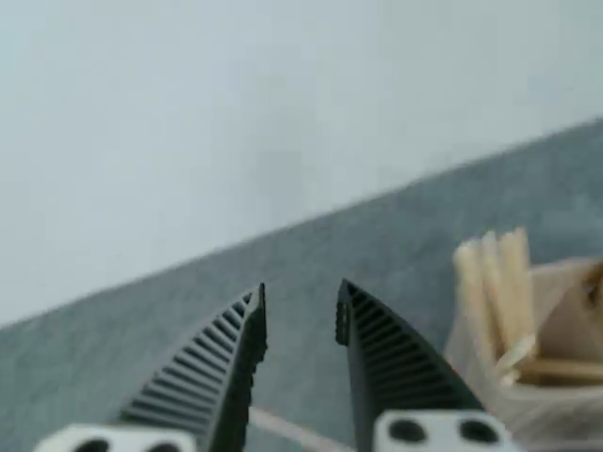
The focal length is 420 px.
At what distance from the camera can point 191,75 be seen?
34.4cm

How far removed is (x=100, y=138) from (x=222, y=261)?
0.613 ft

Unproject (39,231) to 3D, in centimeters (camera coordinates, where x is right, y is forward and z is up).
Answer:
(-24.2, 39.7, -0.4)

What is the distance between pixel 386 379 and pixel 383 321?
21 millimetres

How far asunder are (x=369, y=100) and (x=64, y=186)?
29.4cm

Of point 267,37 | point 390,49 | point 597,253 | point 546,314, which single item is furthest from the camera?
point 597,253

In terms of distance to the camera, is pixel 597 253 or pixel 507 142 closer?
pixel 597 253

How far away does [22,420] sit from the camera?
15.16 inches

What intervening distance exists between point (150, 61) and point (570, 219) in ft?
1.482

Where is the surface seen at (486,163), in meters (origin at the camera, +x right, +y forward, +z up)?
(0.238, 0.542, 0.080)

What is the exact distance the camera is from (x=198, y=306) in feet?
1.459

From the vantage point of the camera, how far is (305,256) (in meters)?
0.473

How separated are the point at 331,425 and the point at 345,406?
0.064 feet

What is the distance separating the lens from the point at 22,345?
0.438 metres

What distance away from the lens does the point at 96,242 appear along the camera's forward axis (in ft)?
1.406

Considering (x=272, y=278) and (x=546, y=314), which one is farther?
(x=272, y=278)

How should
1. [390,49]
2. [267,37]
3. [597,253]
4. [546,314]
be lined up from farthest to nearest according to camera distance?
[597,253]
[390,49]
[267,37]
[546,314]

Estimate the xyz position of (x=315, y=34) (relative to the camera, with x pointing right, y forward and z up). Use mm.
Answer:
(13, 355, 160)

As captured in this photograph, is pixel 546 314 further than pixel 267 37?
No

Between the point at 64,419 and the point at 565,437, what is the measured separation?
0.401 m

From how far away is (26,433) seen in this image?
1.236 feet

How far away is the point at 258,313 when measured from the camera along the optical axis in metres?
0.117

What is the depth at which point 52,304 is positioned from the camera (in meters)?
0.464
